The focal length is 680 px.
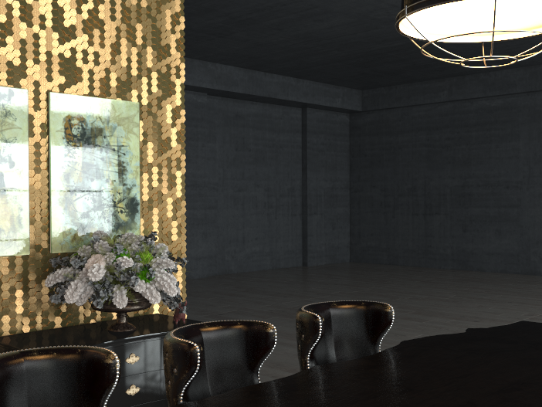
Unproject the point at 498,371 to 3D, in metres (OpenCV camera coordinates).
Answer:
(0.86, 0.64, 2.58)

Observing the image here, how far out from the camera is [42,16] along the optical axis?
14.9 ft

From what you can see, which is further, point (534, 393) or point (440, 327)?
point (440, 327)

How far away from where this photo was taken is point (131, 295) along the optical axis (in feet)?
14.0

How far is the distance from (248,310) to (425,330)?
2.71 m

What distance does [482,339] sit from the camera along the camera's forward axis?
3.19 m

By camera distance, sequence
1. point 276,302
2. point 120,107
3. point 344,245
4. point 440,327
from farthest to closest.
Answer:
point 344,245 > point 276,302 > point 440,327 > point 120,107

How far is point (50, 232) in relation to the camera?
4.56m

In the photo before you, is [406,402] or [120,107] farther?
[120,107]

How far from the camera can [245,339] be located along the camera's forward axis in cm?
268

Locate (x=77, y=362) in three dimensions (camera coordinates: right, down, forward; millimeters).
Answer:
(-625, 514, 2206)

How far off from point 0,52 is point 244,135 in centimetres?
1093

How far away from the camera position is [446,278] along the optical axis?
45.3 ft

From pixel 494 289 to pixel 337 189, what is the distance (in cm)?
595

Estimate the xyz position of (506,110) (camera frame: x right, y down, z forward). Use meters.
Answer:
(5.04, -1.98, 14.66)

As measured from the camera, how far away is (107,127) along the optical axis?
487 centimetres

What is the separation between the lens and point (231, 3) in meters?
9.59

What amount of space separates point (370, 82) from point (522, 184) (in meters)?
4.14

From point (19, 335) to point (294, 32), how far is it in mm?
8041

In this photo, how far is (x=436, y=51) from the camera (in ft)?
41.7

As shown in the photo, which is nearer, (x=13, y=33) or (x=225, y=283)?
(x=13, y=33)

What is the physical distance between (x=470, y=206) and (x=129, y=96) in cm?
1164

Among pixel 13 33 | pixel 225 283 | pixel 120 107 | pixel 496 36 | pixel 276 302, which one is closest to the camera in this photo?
pixel 496 36
